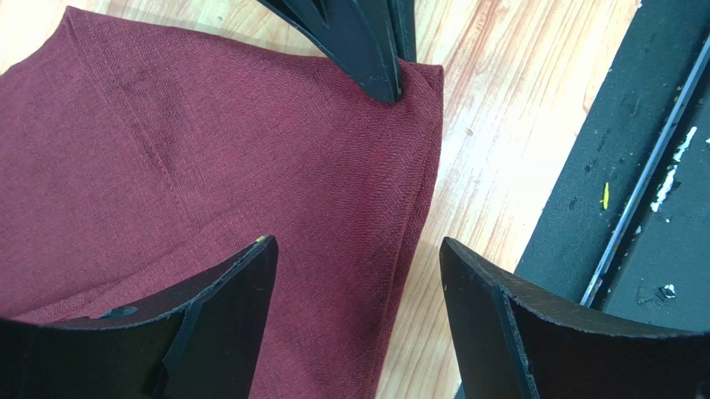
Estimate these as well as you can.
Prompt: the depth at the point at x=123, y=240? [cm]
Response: I'd say 20.5 cm.

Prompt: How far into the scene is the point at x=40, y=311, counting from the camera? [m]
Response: 0.212 m from the camera.

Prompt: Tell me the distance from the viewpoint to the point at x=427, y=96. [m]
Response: Depth: 0.152 m.

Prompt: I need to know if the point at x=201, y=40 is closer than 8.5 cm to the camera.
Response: no

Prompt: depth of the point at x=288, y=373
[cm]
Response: About 18.3 cm from the camera.

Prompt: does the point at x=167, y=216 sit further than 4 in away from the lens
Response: yes

